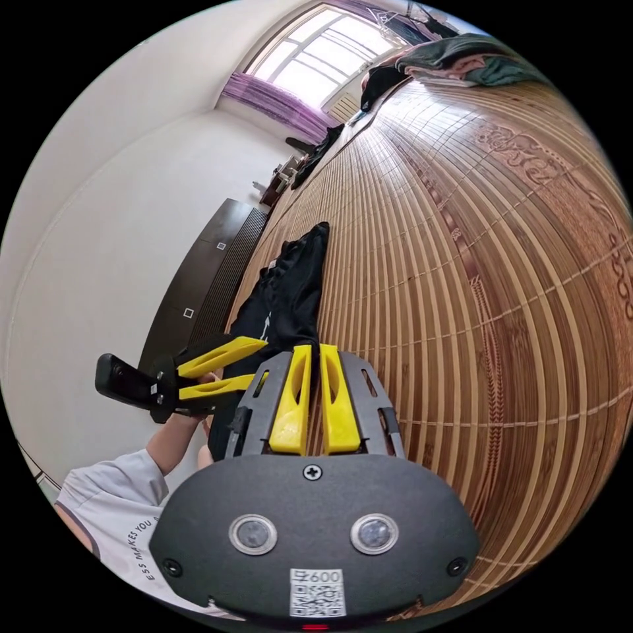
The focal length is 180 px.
Operator: Distance of the spot at (316, 463) from the lens (metres)? Reply in plain English.
Robot: The distance from the camera to the spot at (316, 463) is 0.045 metres.
Operator: What distance is the spot at (251, 179) from the camera at (metres)? Reply in plain English.
Robot: Along the camera's viewing axis, the spot at (251, 179) is 2.195 metres out.
Operator: How far away does the spot at (237, 182) sit from the point where this was shot (metres)? Reply in plain English.
Robot: In this image, the depth of the spot at (237, 182) is roughly 2.065 metres.
Operator: How do the spot at (412, 323) and the spot at (299, 185) compare, which is closer to the camera? Reply in plain English.
Robot: Between the spot at (412, 323) and the spot at (299, 185), the one that comes first in depth is the spot at (412, 323).
Operator: Give the depth of the spot at (341, 194) relative to the camera. Report lengths in metres. Reply in plain English.
Robot: Looking through the camera, the spot at (341, 194) is about 0.382 metres away.
